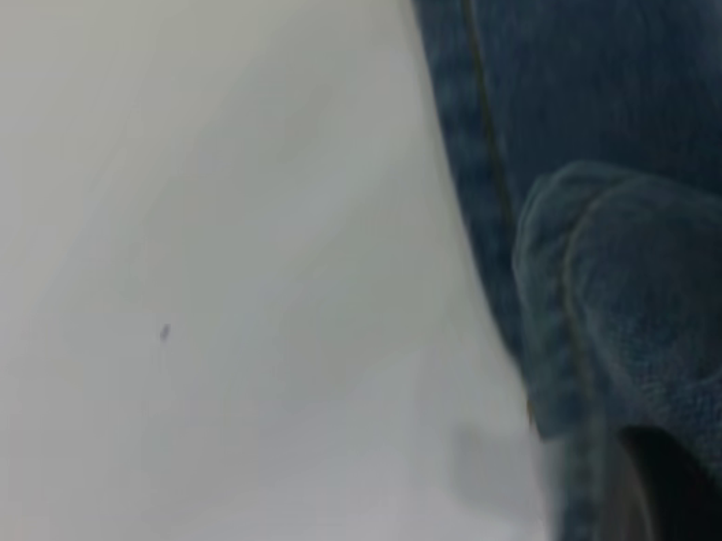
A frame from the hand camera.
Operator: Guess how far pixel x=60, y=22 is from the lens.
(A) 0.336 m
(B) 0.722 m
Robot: A
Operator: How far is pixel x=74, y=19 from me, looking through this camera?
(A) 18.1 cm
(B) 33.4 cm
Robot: B
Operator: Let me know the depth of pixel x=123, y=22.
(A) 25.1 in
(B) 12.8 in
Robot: B
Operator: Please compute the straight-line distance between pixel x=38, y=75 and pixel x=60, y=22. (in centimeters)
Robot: 2.3 cm
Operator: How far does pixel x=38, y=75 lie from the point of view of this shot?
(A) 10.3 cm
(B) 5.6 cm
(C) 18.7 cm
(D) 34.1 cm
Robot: D
